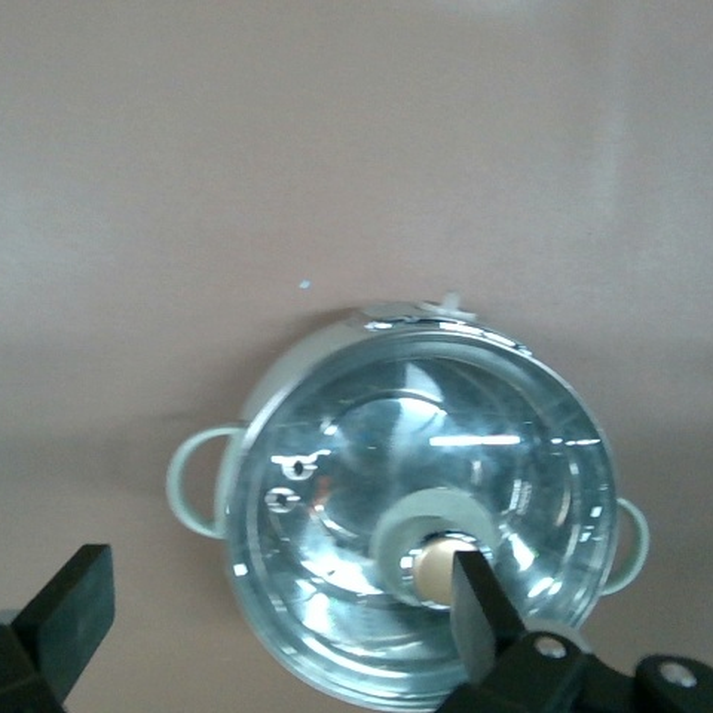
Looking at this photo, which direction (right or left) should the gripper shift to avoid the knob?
left
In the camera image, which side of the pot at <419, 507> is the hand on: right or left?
left
